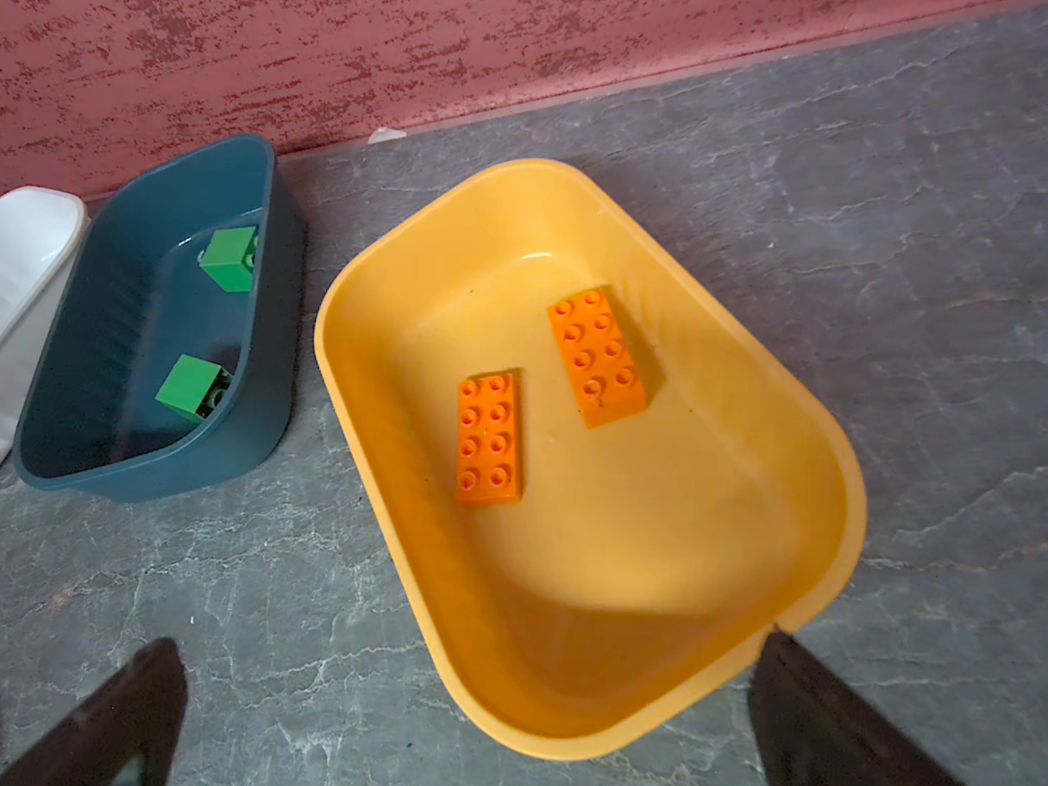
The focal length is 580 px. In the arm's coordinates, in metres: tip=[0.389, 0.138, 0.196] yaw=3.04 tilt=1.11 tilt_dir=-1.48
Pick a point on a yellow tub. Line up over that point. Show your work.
Yellow tub: pixel (604, 597)
Where the gripper would land: (584, 725)
Error right in the image ≈ 0.004 m
Error up in the image ≈ 0.048 m
Image right, in the arm's axes = (cos(yaw), sin(yaw)) = (cos(3.04), sin(3.04)) = (-0.995, 0.101)
Image up, in the arm's axes = (-sin(yaw), cos(yaw)) = (-0.101, -0.995)
Move = error right × image right + error up × image up = 0.004 × (-0.995, 0.101) + 0.048 × (-0.101, -0.995) = (-0.009, -0.047) m
Goal = tip + move = (0.389, 0.138) + (-0.009, -0.047) = (0.380, 0.091) m
Distance to move = √((-0.009)² + (-0.047)²) = 0.048 m
Lined up before the move (within 0.02 m)? 0.048 ≥ 0.02, so no
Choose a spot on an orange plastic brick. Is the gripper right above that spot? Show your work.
Orange plastic brick: pixel (610, 392)
Where the gripper would land: (584, 725)
Error right in the image ≈ 0.022 m
Error up in the image ≈ 0.130 m
Image right, in the arm's axes = (cos(yaw), sin(yaw)) = (cos(3.04), sin(3.04)) = (-0.995, 0.101)
Image up, in the arm's axes = (-sin(yaw), cos(yaw)) = (-0.101, -0.995)
Move = error right × image right + error up × image up = 0.022 × (-0.995, 0.101) + 0.130 × (-0.101, -0.995) = (-0.035, -0.127) m
Goal = tip + move = (0.389, 0.138) + (-0.035, -0.127) = (0.354, 0.011) m
Distance to move = √((-0.035)² + (-0.127)²) = 0.132 m
Lined up (within 0.02 m)? 0.132 ≥ 0.02, so no
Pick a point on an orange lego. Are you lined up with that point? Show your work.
Orange lego: pixel (489, 417)
Where the gripper would land: (584, 725)
Error right in the image ≈ -0.039 m
Error up in the image ≈ 0.130 m
Image right, in the arm's axes = (cos(yaw), sin(yaw)) = (cos(3.04), sin(3.04)) = (-0.995, 0.101)
Image up, in the arm's axes = (-sin(yaw), cos(yaw)) = (-0.101, -0.995)
Move = error right × image right + error up × image up = -0.039 × (-0.995, 0.101) + 0.130 × (-0.101, -0.995) = (0.026, -0.133) m
Goal = tip + move = (0.389, 0.138) + (0.026, -0.133) = (0.415, 0.005) m
Distance to move = √(0.026² + (-0.133)²) = 0.136 m
Lined up (within 0.02 m)? 0.136 ≥ 0.02, so no
